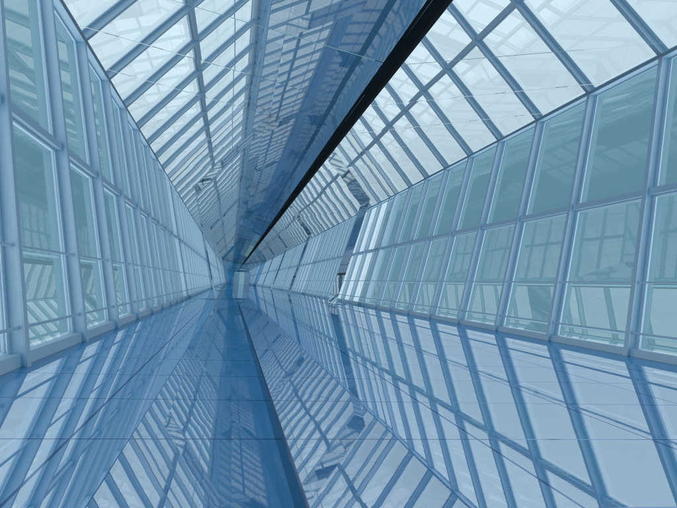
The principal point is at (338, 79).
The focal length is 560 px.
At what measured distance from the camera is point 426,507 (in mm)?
1982

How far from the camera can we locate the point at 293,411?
11.1 ft

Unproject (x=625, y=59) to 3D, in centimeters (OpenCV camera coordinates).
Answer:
(466, -32, 907)

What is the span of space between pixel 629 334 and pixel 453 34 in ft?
15.6

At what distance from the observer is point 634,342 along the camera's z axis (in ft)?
24.7

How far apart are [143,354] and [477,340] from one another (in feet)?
17.6

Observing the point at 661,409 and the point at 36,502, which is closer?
the point at 36,502

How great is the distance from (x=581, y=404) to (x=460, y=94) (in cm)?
596

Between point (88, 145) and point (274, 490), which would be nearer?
point (274, 490)

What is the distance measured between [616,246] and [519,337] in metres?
32.9

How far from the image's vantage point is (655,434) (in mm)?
3206

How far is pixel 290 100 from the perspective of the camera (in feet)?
32.5

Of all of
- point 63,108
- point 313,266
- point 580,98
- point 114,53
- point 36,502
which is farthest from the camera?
point 313,266

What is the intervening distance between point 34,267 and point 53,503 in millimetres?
21807

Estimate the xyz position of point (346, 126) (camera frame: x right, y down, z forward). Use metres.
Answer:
(0.15, 0.94, 11.17)

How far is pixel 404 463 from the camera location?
247 centimetres

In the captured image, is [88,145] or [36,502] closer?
[36,502]

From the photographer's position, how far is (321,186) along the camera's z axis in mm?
17966

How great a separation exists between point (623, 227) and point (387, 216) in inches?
644

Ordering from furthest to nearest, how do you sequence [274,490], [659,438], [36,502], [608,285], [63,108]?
[608,285] → [63,108] → [659,438] → [274,490] → [36,502]

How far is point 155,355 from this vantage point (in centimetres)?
552

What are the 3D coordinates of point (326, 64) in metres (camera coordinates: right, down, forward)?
(-0.17, -0.22, 8.04)

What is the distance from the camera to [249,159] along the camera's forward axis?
50.7ft
